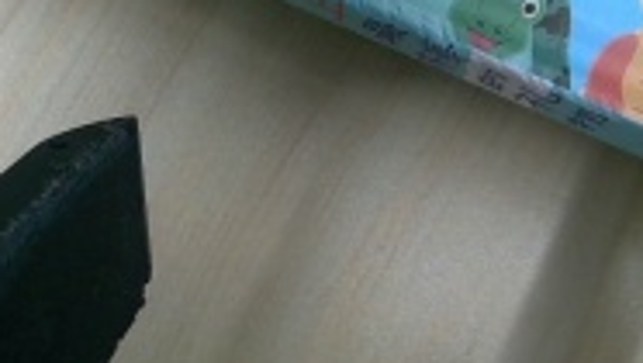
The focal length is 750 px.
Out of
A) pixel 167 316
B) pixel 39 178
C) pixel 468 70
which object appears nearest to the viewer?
pixel 39 178

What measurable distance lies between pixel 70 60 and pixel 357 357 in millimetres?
72

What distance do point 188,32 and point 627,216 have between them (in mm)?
85

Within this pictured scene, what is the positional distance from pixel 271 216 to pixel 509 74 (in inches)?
2.04

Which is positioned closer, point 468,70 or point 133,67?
point 468,70

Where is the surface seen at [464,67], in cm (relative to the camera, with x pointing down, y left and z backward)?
(-1.5, -2.0, -10.0)

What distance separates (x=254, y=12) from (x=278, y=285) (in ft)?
0.161

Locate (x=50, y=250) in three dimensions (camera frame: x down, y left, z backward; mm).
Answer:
(6, 25, -74)

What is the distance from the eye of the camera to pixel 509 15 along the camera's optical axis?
9.7cm

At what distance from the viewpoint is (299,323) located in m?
0.128

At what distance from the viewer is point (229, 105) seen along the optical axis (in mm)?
134

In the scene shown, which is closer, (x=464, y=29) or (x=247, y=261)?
(x=464, y=29)

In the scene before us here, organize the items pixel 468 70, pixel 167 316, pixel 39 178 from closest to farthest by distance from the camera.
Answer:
pixel 39 178 < pixel 468 70 < pixel 167 316

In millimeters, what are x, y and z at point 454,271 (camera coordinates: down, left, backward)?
(15, -23, -129)

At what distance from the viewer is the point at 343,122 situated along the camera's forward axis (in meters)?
0.133

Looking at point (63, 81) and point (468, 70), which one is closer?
point (468, 70)

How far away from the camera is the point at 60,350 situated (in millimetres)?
77

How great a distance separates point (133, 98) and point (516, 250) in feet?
0.237

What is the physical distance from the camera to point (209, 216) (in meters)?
0.131

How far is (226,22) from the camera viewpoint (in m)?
0.137

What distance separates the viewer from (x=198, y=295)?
129mm

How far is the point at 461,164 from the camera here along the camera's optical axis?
13.1cm
